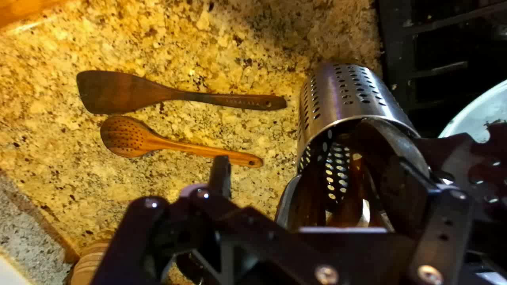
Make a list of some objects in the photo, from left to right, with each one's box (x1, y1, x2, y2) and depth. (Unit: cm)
wooden spatula: [76, 70, 286, 114]; 47.1 cm
wooden slotted spoon: [100, 116, 263, 167]; 51.5 cm
perforated metal utensil holder: [297, 63, 419, 203]; 29.1 cm

